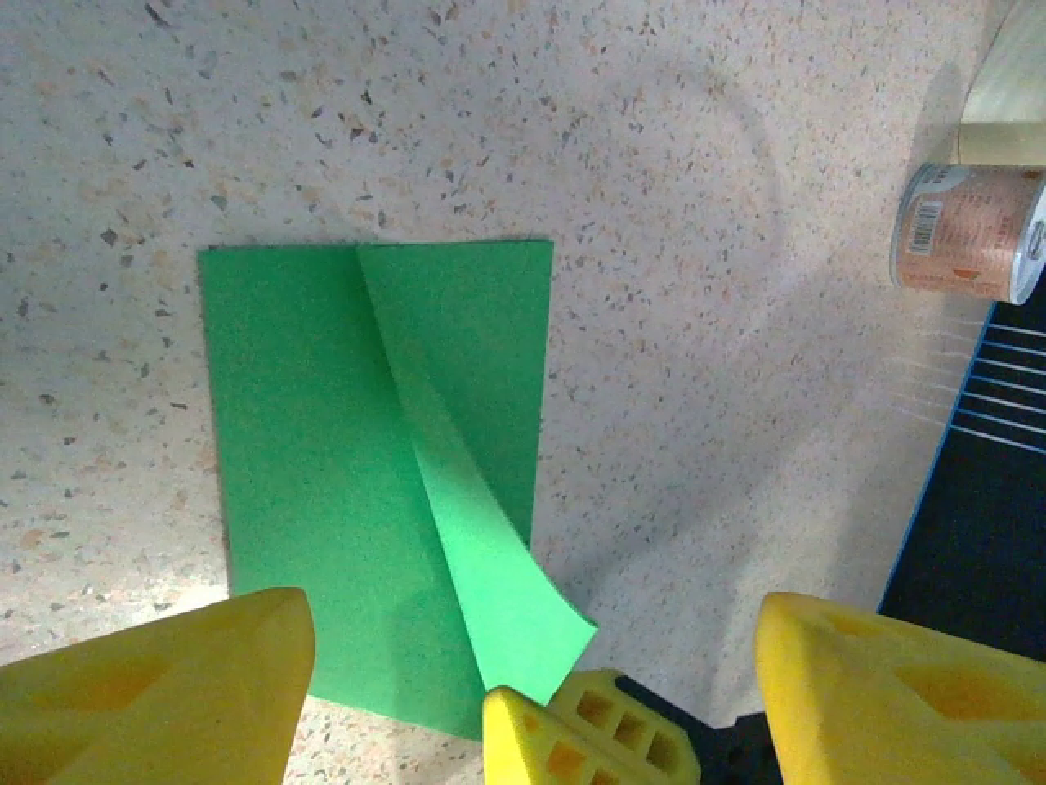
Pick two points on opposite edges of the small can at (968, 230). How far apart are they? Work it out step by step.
Physical size ≈ 7.0 cm
Edges: (966, 293), (972, 165)
Apparent size = √((972 − 966)² + (293 − 165)²) = 128 px
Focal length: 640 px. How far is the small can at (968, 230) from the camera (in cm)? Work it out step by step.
Distance = focal length × physical size ÷ apparent size = 640 × 7.0 ÷ 128 = 35.0 cm
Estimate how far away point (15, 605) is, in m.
0.115
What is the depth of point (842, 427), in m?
0.400
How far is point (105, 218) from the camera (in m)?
0.108
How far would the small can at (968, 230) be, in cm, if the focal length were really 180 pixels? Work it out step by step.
Distance = focal length × physical size ÷ apparent size = 180 × 7.0 ÷ 128 = 9.8 cm
